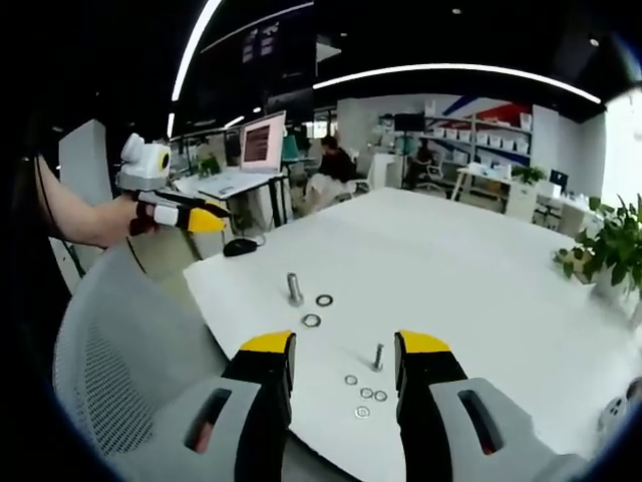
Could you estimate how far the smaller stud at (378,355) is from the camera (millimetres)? 257 millimetres.
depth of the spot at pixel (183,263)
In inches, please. 76.9 inches.
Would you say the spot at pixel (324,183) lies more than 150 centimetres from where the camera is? Yes.
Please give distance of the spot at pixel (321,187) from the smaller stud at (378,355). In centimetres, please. 248.1 centimetres.
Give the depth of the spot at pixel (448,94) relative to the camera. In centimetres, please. 393.2 centimetres.
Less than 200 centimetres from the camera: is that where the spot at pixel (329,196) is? No.
